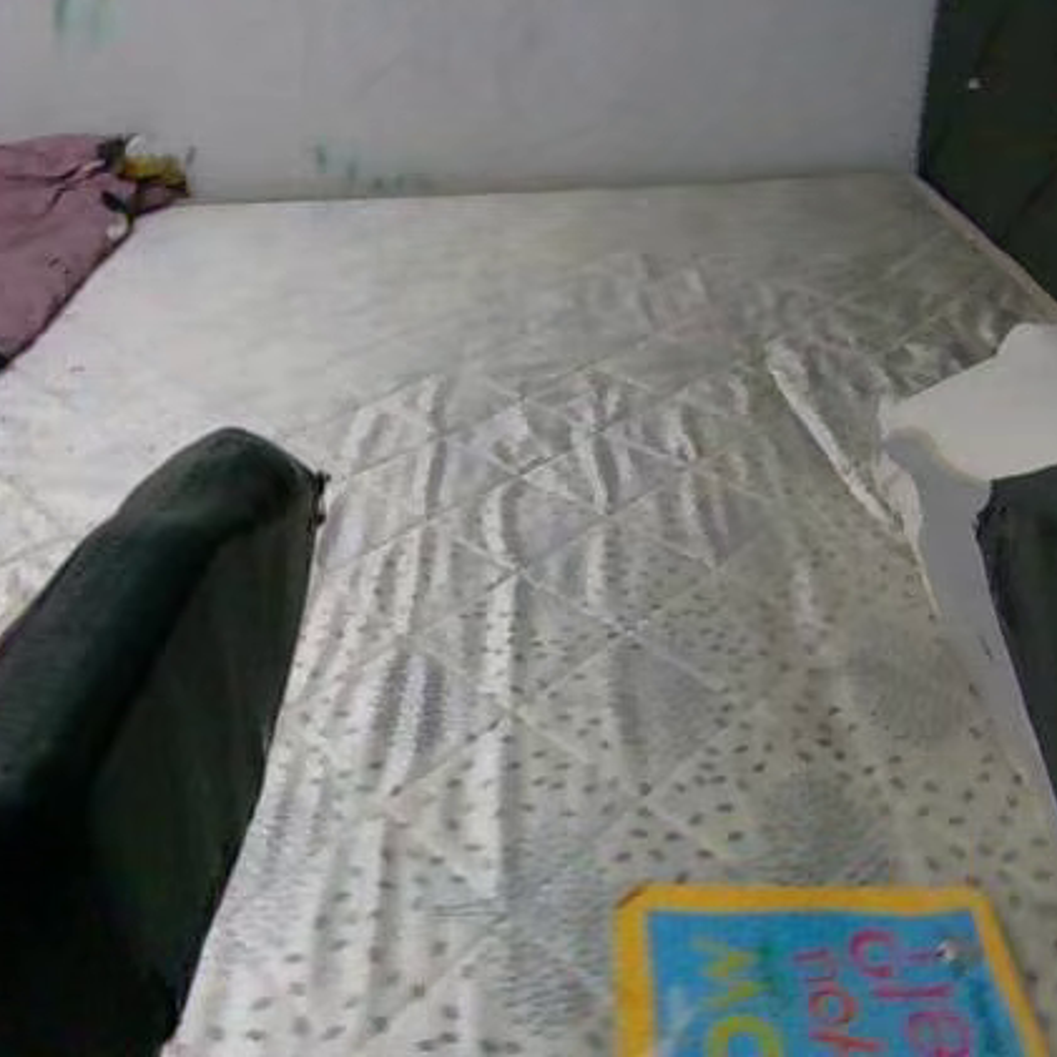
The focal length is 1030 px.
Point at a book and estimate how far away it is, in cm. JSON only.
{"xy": [819, 977], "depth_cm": 48.1}
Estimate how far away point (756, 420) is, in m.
0.918
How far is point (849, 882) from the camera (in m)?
0.528
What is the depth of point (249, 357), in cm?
105.2
